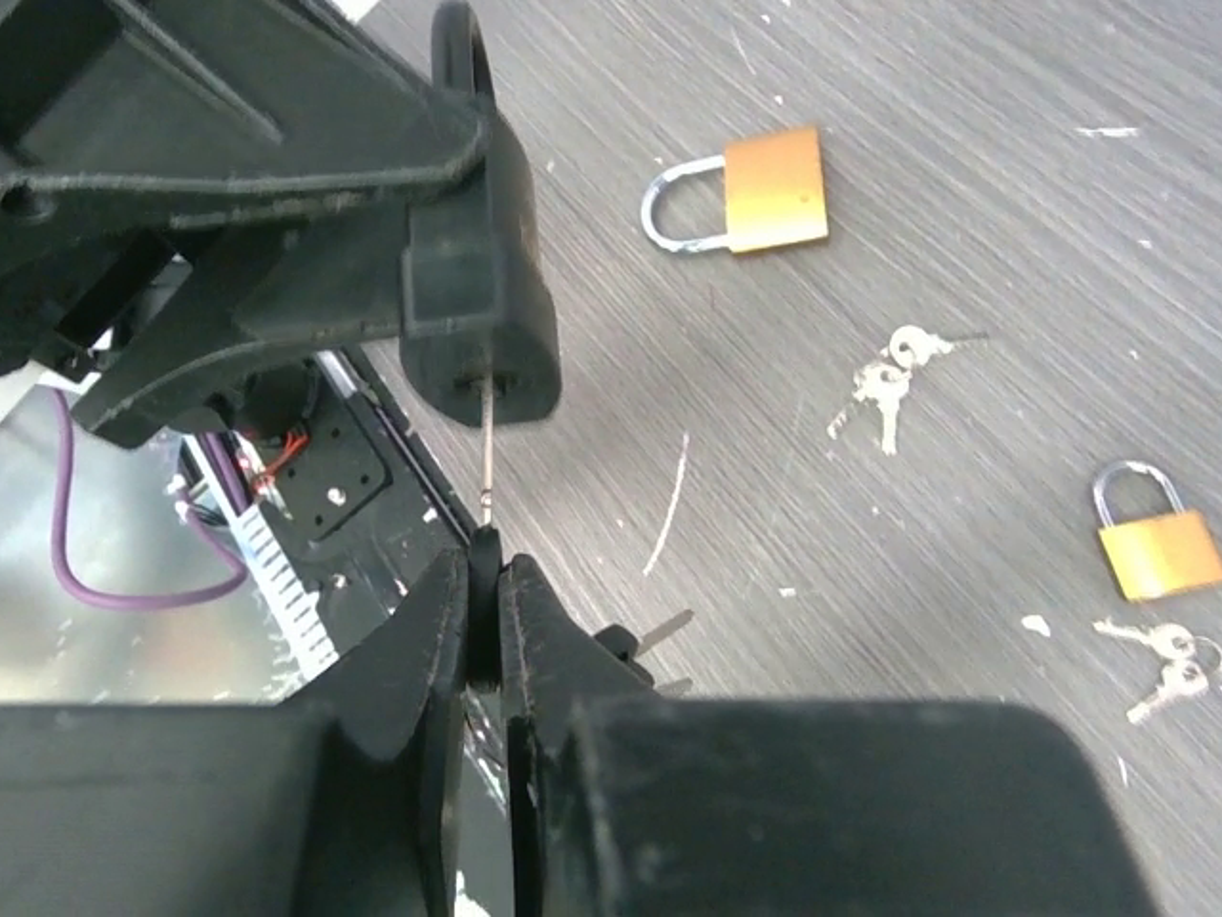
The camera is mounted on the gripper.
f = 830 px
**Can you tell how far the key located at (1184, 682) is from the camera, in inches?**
Around 13.3 in.

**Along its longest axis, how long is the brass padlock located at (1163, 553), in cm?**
Around 5.9 cm.

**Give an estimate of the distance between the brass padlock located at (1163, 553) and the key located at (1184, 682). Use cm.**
Around 5.4 cm.

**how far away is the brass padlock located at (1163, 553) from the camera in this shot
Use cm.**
Around 34.2 cm.

